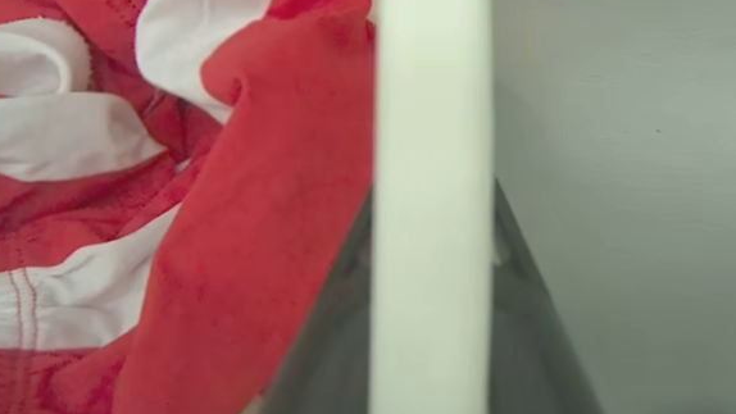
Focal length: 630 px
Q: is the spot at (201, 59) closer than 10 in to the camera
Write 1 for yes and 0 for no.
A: 1
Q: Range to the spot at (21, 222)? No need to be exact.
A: 19 cm.
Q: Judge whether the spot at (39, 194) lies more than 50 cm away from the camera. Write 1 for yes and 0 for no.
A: 0
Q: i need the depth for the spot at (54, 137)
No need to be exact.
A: The spot at (54, 137) sits about 19 cm away.
